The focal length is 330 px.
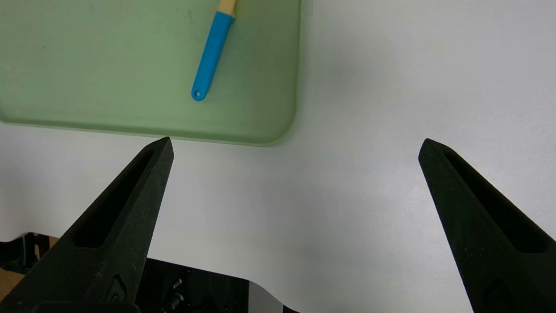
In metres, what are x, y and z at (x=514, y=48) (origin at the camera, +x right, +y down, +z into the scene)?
(0.169, -0.077, 0.238)

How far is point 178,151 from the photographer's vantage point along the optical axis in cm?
32.5

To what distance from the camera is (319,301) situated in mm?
312

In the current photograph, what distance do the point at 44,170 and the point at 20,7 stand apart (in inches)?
7.21

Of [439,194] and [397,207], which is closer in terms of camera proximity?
[439,194]

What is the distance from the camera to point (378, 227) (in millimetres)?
285

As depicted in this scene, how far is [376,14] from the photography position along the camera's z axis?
0.846 ft

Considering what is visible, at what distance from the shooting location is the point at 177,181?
0.332m

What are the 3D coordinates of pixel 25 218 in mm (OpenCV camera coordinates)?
(-327, 80, 405)

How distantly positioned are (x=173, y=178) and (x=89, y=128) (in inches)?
4.50

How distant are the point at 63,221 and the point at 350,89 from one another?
369 mm

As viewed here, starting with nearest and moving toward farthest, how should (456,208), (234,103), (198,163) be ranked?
(456,208)
(234,103)
(198,163)

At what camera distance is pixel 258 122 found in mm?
298

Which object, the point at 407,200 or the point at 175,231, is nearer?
the point at 407,200

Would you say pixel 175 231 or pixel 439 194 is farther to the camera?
pixel 175 231

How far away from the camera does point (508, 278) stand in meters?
0.070

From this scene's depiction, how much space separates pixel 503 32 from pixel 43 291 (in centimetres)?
29.7

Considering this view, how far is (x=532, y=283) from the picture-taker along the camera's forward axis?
6.4 cm

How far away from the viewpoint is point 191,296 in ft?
1.634

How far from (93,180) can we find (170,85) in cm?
15.1

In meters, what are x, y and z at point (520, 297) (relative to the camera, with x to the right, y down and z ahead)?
(0.049, 0.029, 0.066)

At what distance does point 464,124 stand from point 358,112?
0.263 ft

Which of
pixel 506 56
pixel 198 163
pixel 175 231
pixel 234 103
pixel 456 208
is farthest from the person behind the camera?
pixel 175 231
